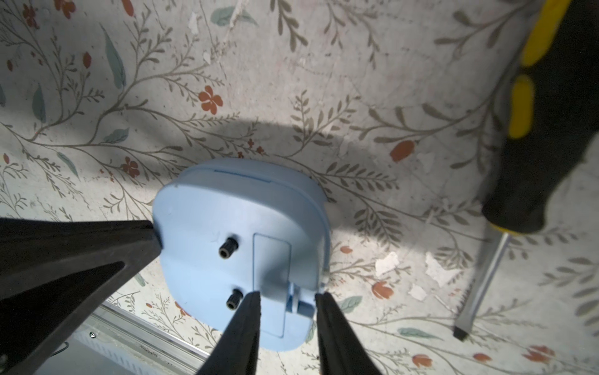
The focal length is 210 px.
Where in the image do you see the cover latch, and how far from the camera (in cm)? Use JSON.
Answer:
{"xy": [295, 296], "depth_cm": 10.4}

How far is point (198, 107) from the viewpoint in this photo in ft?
0.408

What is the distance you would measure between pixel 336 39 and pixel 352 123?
3.5cm

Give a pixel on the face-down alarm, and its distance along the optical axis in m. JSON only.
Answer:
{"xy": [207, 220], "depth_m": 0.101}

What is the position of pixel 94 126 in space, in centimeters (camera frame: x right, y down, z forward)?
(-14.5, -4.0, 15.6)

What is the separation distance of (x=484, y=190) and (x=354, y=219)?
59 millimetres

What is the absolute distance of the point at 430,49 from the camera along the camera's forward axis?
0.276ft

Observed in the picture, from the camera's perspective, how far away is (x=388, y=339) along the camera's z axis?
0.472ft

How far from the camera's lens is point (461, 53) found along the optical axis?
0.082 metres

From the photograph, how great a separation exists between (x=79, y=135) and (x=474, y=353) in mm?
310

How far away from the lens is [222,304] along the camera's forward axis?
119 millimetres

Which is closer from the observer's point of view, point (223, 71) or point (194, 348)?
point (223, 71)

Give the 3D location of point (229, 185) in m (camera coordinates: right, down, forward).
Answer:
(-0.028, 0.001, 0.098)

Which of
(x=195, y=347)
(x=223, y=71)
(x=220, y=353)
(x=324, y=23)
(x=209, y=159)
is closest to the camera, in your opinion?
(x=220, y=353)

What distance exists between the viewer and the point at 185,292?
12.6 cm

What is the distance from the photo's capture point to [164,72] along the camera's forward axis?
4.85 inches

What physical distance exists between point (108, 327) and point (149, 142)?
0.929 ft

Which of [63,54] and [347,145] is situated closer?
[347,145]

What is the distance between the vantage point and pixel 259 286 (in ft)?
0.347
